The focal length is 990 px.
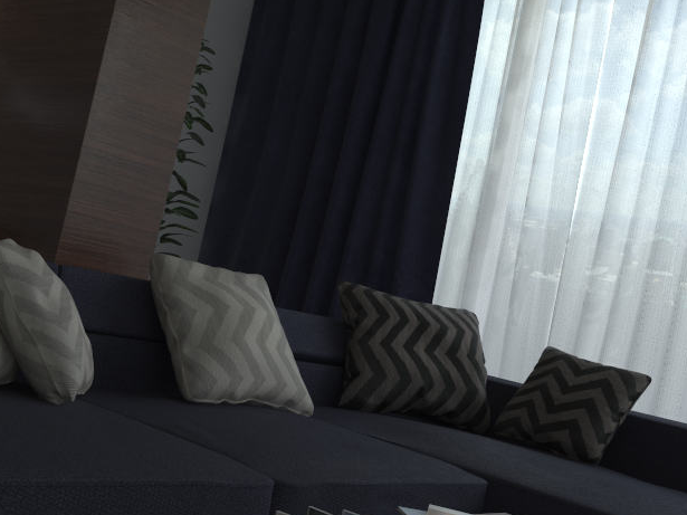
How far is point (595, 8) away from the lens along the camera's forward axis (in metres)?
4.36

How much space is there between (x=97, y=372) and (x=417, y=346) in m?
1.23

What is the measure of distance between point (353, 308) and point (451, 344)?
0.37m

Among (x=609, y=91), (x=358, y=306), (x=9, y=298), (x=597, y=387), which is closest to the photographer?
(x=9, y=298)

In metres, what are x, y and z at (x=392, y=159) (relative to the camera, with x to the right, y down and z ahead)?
(0.24, -0.48, 4.83)

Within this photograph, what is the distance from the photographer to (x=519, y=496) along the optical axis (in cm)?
258

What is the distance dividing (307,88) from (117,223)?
1722 mm

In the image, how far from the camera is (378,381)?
3370mm

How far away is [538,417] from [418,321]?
0.54 metres

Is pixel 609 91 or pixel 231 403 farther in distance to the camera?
pixel 609 91

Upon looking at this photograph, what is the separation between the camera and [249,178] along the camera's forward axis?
550 centimetres

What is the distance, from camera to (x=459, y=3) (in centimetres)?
479

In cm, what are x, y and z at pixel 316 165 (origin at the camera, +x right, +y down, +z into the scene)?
(-14, -48, 510)

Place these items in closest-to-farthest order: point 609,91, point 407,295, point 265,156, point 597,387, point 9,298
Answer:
point 9,298 → point 597,387 → point 609,91 → point 407,295 → point 265,156

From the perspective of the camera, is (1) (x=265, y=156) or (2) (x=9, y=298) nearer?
(2) (x=9, y=298)

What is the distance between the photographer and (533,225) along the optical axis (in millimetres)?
4371

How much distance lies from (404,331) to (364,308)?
16cm

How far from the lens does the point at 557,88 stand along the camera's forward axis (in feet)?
14.5

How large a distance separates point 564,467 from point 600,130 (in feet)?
6.15

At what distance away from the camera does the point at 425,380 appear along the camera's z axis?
11.2ft

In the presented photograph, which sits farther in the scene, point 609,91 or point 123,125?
point 609,91

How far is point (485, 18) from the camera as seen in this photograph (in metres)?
4.72

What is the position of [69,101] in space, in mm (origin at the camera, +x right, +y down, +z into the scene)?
(-1068, -610, 3810)
